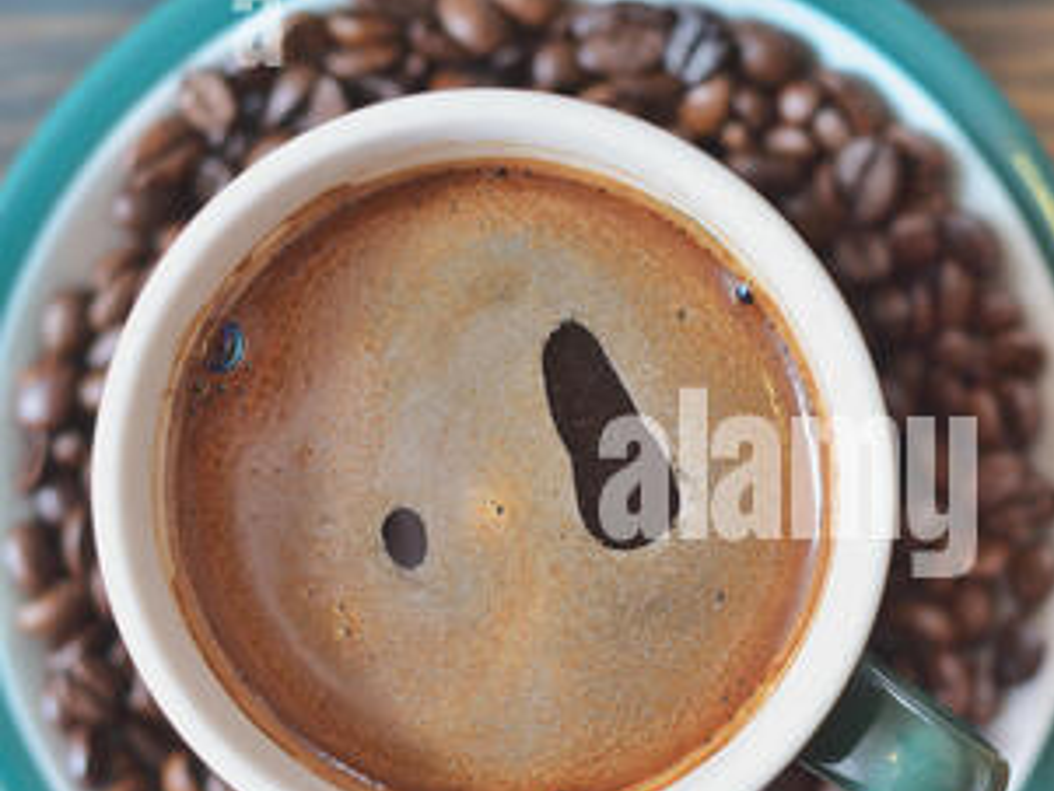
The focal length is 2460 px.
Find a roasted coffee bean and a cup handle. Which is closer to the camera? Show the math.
Roasted coffee bean: pixel (618, 15), depth ≈ 26.7 cm
Cup handle: pixel (908, 757), depth ≈ 23.2 cm
Comparison: 23.2 < 26.7
Answer: cup handle
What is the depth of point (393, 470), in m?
0.243
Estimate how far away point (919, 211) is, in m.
0.270
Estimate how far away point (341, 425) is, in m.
0.244
